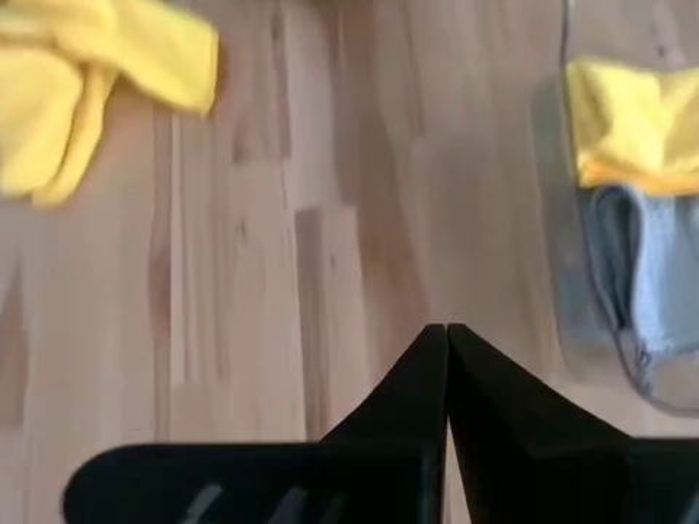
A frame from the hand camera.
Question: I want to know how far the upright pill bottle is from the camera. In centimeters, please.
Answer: Upright pill bottle not visible

Question: Point to the tray, then give the depth in centimeters.
Answer: [571, 290], 30.8 cm

